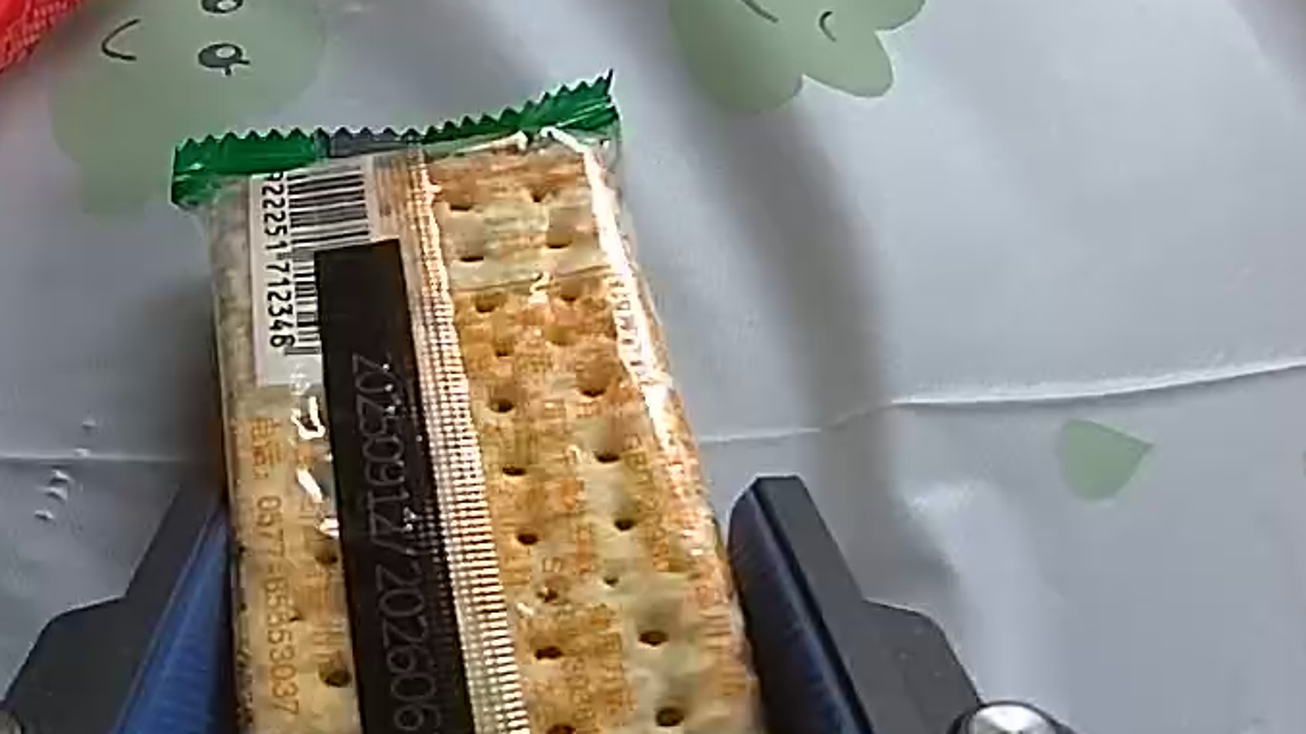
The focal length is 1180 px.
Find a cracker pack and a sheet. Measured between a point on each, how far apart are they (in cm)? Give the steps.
Cracker pack: pixel (497, 544), depth ≈ 10.6 cm
Sheet: pixel (1191, 390), depth ≈ 13.1 cm
Difference across the image ≈ 9.0 cm
Depth difference = 13.1 - 10.6 = 2.5 cm
Total distance = √(difference across the image² + depth difference²) = √(9.0² + 2.5²) = 9.3 cm
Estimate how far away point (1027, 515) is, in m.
0.122
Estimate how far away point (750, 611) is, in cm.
10.1
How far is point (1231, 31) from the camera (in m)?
0.175
